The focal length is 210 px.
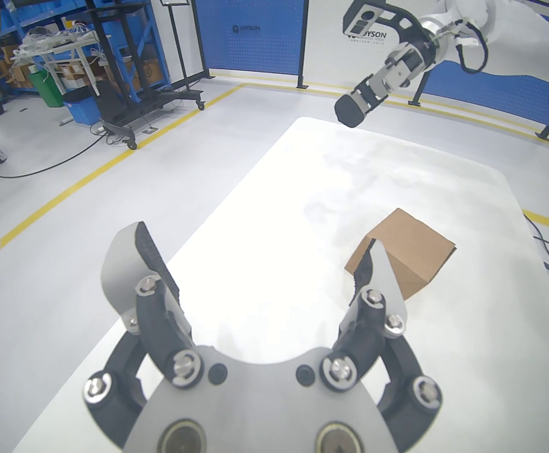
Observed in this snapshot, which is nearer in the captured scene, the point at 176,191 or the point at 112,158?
the point at 176,191

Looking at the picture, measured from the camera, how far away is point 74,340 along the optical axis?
788 millimetres

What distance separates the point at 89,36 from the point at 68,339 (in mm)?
2427

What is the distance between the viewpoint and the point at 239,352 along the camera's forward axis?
23.2cm

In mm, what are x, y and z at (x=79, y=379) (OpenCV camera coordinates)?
(-201, 164, 206)

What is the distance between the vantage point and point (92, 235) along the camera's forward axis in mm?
1148

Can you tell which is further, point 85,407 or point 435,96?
point 435,96

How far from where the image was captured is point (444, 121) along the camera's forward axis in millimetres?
2118

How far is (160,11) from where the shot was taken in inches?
83.80

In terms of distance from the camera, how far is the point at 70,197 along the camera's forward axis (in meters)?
1.378

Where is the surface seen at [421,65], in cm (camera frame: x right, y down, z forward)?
(23.1, -23.9, 27.5)

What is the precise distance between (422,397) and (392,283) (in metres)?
0.043

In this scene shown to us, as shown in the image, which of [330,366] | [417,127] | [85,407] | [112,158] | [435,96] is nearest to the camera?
[330,366]

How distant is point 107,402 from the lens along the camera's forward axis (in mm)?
57

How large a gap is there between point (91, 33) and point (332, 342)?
2810mm

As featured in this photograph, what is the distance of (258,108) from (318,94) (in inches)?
36.03

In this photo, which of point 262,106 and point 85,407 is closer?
point 85,407

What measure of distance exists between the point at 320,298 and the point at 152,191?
1.434 metres

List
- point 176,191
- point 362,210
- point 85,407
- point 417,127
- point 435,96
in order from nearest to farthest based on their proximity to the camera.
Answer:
point 85,407 → point 362,210 → point 176,191 → point 417,127 → point 435,96

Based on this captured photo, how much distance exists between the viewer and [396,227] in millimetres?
260

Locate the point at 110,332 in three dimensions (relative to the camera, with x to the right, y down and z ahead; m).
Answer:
(-0.185, 0.125, 0.240)

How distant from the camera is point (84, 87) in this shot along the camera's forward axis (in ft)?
7.109

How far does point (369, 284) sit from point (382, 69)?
0.353 meters
